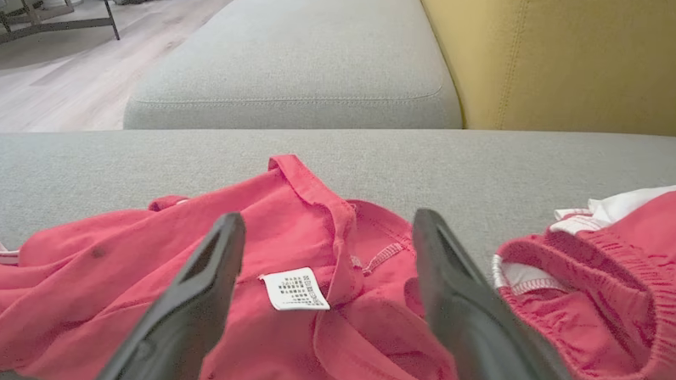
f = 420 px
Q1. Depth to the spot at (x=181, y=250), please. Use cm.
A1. 21.1

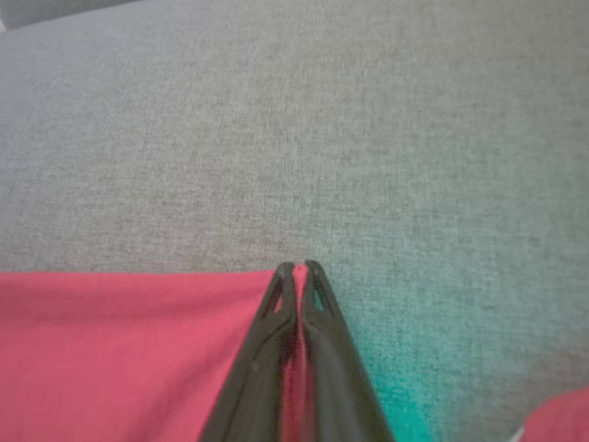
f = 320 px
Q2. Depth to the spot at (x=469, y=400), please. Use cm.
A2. 8.3

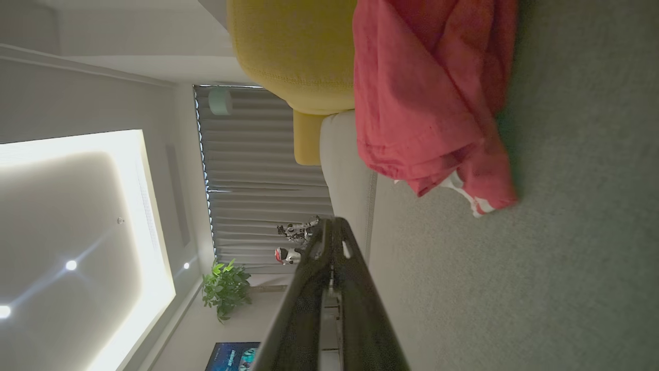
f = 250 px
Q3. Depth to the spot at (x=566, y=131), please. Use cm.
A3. 11.7

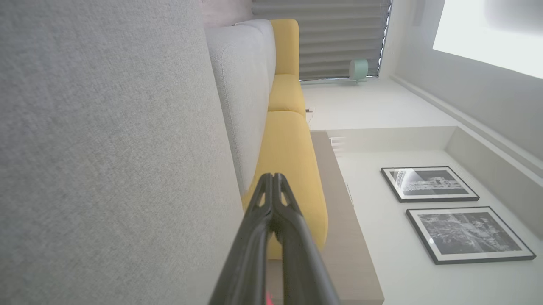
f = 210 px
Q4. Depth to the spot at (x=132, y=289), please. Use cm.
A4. 16.8

